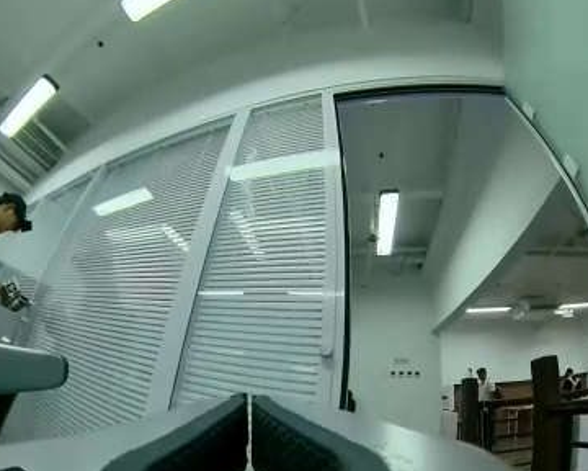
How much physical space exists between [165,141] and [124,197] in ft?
1.511

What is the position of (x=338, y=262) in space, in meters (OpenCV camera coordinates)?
(0.117, 0.068, 0.641)

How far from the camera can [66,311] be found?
2.622 feet

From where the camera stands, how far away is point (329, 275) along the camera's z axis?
0.625 meters

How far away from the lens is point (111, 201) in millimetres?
1219

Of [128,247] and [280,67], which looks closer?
[128,247]

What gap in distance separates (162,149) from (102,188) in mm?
526

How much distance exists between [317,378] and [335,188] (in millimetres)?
556

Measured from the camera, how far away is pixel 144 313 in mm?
698

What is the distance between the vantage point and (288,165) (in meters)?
0.938

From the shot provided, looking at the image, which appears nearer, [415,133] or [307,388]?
[307,388]

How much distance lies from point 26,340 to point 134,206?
0.959 metres

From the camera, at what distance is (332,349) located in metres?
0.513

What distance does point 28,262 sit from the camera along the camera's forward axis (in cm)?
118.0

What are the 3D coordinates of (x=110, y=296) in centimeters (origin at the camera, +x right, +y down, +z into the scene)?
(-72.0, 22.8, 78.3)

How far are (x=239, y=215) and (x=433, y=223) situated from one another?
3.743 m

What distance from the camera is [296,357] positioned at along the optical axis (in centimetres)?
53.8

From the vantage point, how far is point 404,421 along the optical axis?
2.995m

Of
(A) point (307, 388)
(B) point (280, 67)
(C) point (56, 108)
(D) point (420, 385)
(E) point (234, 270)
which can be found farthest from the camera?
(D) point (420, 385)

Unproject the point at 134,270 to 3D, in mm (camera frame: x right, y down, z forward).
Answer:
(-618, 126, 828)

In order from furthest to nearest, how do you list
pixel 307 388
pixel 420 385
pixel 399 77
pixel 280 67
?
pixel 420 385 → pixel 280 67 → pixel 399 77 → pixel 307 388

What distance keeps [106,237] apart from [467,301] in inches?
139.45

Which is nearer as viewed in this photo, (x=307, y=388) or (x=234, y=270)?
(x=307, y=388)
